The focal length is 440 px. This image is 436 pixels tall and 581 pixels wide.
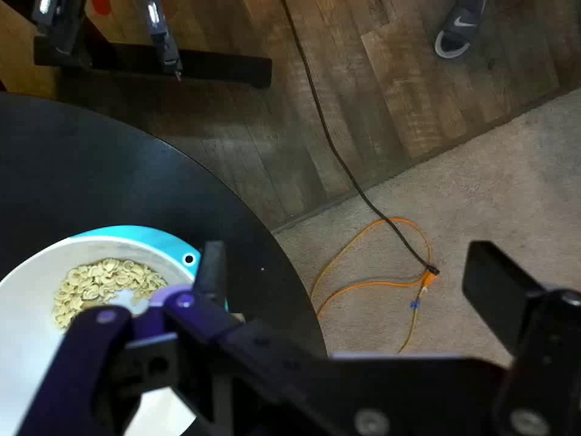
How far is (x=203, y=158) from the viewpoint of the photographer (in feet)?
4.664

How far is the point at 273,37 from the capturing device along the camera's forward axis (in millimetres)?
1400

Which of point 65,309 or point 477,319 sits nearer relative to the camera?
point 65,309

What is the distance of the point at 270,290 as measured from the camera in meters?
0.708

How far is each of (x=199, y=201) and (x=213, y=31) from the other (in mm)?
896

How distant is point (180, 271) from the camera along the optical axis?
52.8 cm

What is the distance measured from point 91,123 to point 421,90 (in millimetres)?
1171

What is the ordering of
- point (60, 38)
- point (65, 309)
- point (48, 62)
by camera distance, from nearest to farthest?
point (60, 38), point (65, 309), point (48, 62)

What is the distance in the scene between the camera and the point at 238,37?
54.40 inches

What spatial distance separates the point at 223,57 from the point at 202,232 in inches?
32.16

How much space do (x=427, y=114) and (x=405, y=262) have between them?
507mm

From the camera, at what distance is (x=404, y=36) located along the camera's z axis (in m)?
1.474

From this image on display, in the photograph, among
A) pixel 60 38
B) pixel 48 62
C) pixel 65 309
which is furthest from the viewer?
pixel 48 62

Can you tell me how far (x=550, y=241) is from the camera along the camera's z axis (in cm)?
161.5

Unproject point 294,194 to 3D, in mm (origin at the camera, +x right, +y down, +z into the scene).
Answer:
(11, -77, 1478)

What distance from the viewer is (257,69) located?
1.343m

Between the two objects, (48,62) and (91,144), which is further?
(48,62)

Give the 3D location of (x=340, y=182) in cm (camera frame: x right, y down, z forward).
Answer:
(16.4, -11.8, 149.4)

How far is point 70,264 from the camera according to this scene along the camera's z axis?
59.5 cm

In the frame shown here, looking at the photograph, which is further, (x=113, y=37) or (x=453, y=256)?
(x=453, y=256)

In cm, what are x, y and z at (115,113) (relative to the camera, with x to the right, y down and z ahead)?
(-55.0, -32.8, 136.4)

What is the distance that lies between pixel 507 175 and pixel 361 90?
1.922ft

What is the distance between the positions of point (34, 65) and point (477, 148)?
4.726 ft
